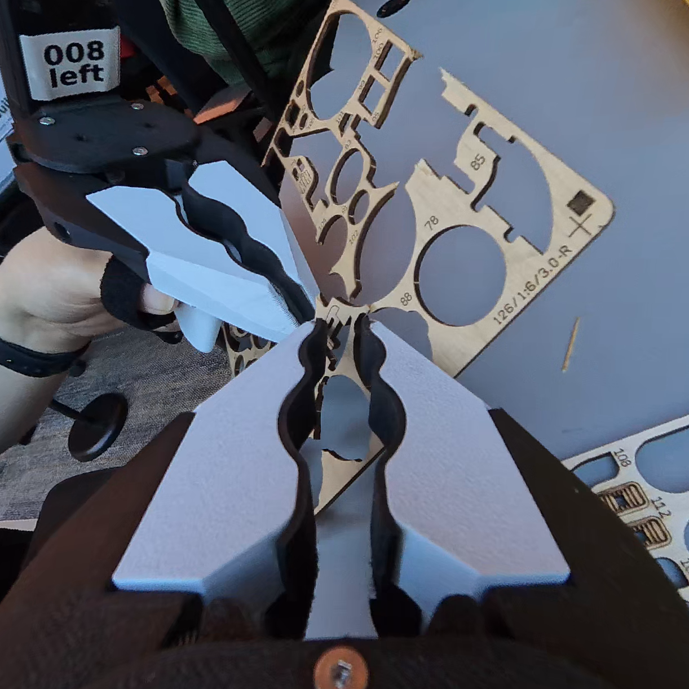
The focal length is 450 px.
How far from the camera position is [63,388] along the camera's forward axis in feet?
5.945

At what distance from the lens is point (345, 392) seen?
21.0cm

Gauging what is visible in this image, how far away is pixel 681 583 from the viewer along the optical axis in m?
0.119

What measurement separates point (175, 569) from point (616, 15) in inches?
13.51

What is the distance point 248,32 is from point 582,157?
0.558 metres

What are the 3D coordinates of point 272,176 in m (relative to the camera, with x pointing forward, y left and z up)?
(0.349, 0.055, 0.126)

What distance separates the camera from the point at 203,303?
0.541ft

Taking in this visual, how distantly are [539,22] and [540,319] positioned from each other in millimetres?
232

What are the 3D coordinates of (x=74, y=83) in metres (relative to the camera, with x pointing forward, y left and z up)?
(0.203, 0.117, 0.113)

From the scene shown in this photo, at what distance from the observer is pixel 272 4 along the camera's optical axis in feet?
1.952

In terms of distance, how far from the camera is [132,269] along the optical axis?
6.76 inches

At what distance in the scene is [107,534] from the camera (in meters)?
0.069

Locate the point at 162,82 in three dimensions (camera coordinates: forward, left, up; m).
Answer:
(2.481, 0.971, 1.393)

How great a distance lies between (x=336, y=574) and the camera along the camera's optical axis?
166 millimetres

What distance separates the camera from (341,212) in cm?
16.6

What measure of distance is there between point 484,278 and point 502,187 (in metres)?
0.057
